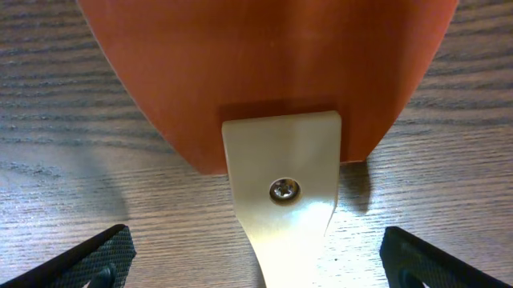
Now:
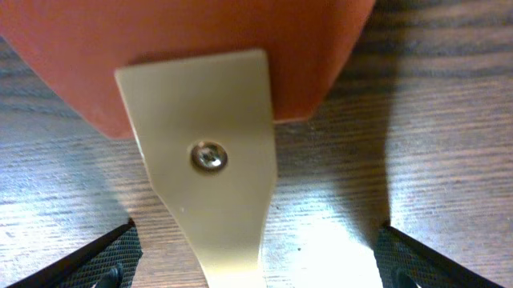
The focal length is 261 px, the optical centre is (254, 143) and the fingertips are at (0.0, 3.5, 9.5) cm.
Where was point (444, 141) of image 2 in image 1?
[459, 172]
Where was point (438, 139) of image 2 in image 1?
[454, 171]
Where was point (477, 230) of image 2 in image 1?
[482, 242]
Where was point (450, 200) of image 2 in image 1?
[461, 218]
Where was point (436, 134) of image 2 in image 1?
[453, 167]
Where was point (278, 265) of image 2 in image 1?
[318, 273]
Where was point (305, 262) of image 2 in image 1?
[339, 270]
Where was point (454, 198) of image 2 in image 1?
[464, 217]
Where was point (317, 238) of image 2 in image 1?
[352, 249]
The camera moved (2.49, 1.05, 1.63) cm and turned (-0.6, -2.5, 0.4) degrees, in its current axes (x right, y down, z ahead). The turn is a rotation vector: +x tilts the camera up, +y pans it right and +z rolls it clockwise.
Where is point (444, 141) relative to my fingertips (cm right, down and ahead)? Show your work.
Match in image 1: (459, 172)
Lens distortion: small
Without the rotation = (459, 172) rotated by (0.6, 2.5, -0.4) degrees = (478, 169)
Disparity in x = 478 - 444 = 34 px
Pixels from centre = 478 - 254 = 224 px
Depth = (focal length * move right - pixels from centre * move ahead) / disparity = (261 * 2.49 - 224 * 1.63) / 34 = (649.89 - 365.12) / 34 = 284.77 / 34 = 8.4 cm
Right of the camera = (x - centre x) * depth / focal length = (444 - 254) * 8.4 / 261 = 6.1 cm
Down from the camera = (y - centre y) * depth / focal length = (141 - 143) * 8.4 / 261 = -0.1 cm
From the fingertips = (right, down, depth) - fingertips = (6.1, -0.1, 8.4) - (0.0, 3.5, 9.5) = (6.1, -3.6, -1.1) cm
Between the fingers? no
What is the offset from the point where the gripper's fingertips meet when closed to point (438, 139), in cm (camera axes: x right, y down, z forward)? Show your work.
Match in image 1: (454, 171)
Lens distortion: small
Without the rotation = (454, 171) rotated by (0.6, 2.5, -0.4) degrees = (473, 168)
Disparity in x = 473 - 438 = 35 px
Pixels from centre = 473 - 254 = 219 px
Depth = (focal length * move right - pixels from centre * move ahead) / disparity = (261 * 2.49 - 219 * 1.63) / 35 = (649.89 - 356.97) / 35 = 292.92 / 35 = 8.4 cm
Right of the camera = (x - centre x) * depth / focal length = (438 - 254) * 8.4 / 261 = 5.9 cm
Down from the camera = (y - centre y) * depth / focal length = (139 - 143) * 8.4 / 261 = -0.1 cm
From the fingertips = (right, down, depth) - fingertips = (5.9, -0.1, 8.4) - (0.0, 3.5, 9.5) = (5.9, -3.6, -1.1) cm
Between the fingers? no
